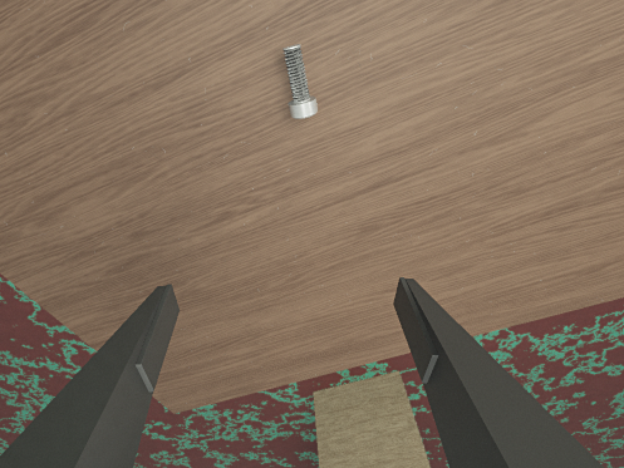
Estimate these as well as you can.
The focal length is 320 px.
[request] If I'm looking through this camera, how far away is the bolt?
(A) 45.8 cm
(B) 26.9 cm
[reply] B
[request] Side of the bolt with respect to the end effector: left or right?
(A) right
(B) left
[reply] A
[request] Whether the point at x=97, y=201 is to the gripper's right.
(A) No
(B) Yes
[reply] A
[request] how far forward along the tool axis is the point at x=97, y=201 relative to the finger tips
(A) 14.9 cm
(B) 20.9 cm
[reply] B
